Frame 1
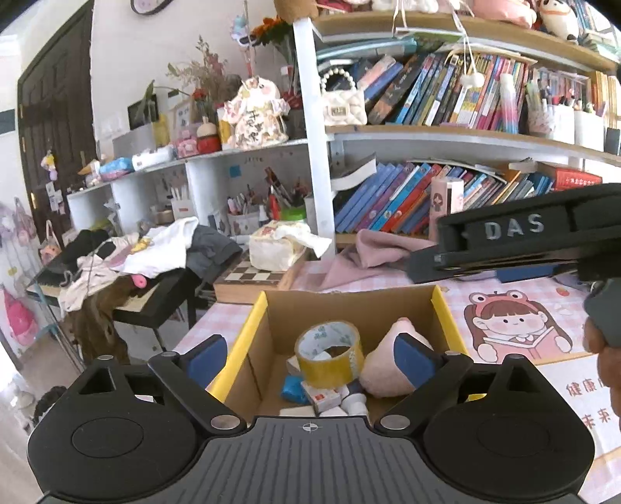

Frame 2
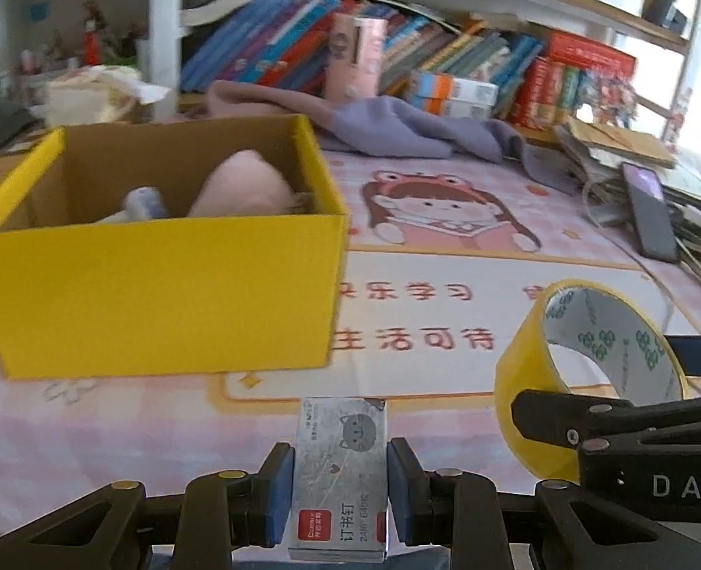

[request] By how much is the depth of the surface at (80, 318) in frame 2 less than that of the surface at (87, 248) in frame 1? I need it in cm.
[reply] 45.7cm
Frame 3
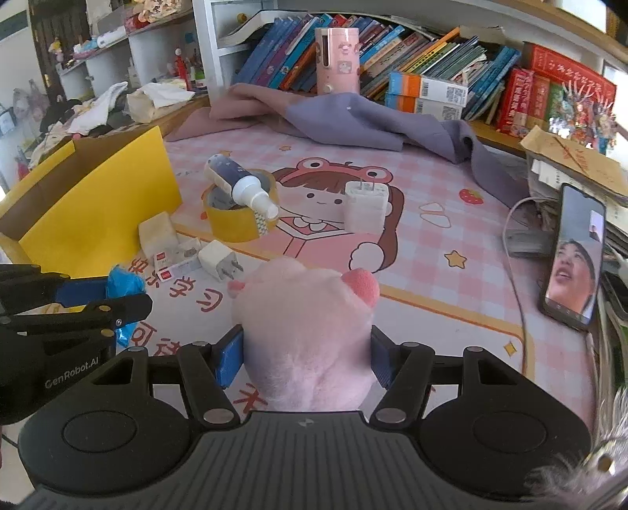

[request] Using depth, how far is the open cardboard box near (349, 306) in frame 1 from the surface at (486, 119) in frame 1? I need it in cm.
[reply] ~60.9cm
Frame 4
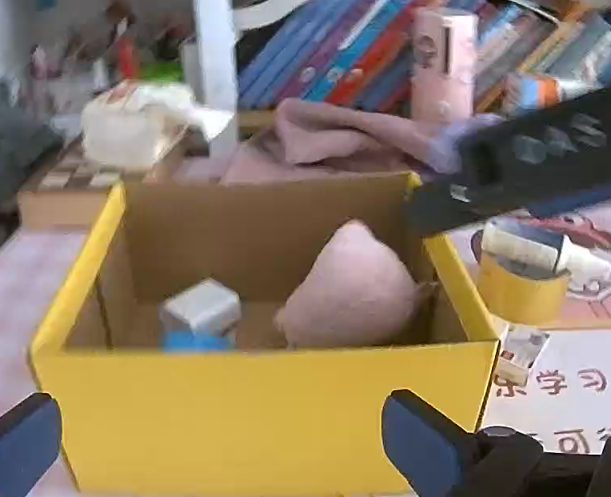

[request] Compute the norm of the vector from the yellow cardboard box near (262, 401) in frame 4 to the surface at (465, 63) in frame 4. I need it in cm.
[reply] ~60.2cm
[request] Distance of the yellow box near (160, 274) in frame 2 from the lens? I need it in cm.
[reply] ~26.4cm
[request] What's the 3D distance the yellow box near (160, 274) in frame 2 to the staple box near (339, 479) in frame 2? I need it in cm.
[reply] ~18.3cm
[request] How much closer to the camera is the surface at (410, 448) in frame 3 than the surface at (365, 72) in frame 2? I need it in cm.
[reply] 68.3cm
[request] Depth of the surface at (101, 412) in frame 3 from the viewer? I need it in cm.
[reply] ~4.8cm
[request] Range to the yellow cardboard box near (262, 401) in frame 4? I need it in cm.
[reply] ~29.2cm
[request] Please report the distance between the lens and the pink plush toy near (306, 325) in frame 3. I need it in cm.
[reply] ~11.2cm
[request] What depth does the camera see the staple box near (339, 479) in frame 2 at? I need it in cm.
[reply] ~12.7cm
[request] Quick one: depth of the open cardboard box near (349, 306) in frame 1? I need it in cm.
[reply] ~38.1cm
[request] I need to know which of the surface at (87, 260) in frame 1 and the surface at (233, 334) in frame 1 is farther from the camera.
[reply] the surface at (87, 260) in frame 1
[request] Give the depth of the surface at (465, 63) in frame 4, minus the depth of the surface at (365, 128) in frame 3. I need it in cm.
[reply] 30.8cm
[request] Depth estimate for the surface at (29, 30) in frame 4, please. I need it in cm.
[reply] ~97.8cm
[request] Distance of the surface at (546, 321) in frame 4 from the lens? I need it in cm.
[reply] ~48.8cm
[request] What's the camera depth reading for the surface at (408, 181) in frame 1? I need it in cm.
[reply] ~69.2cm
